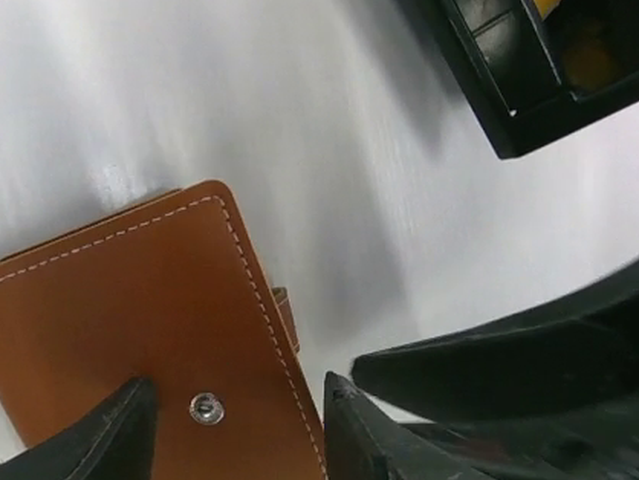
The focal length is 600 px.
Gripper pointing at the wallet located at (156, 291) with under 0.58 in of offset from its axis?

No

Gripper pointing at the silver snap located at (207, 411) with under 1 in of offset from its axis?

Yes

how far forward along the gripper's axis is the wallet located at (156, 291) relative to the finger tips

Approximately 19 mm

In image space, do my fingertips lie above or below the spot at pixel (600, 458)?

Above

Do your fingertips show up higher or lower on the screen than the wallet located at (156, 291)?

Lower

